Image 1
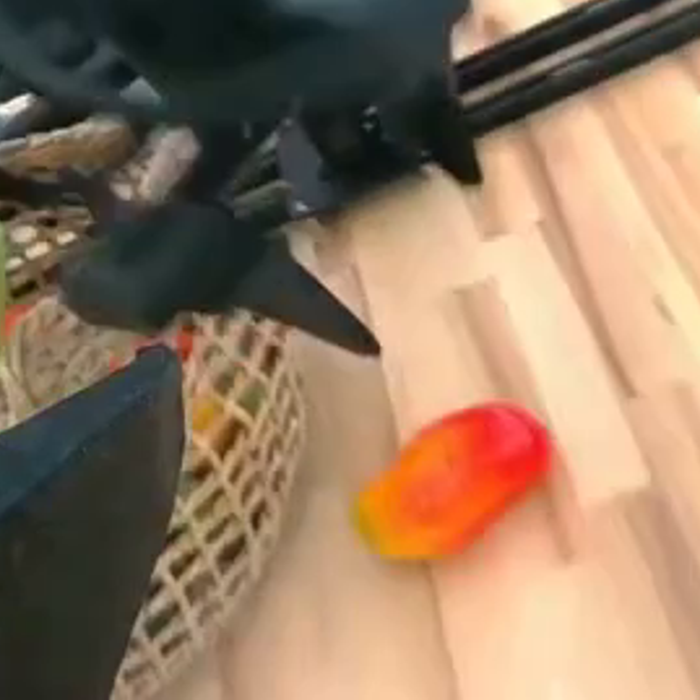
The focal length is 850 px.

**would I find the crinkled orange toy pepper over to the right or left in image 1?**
Right

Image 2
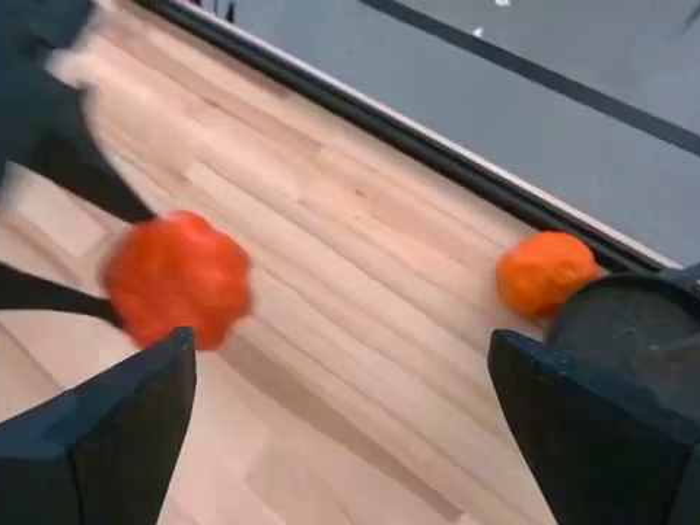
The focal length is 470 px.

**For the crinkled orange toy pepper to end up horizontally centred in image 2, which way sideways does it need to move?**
Right

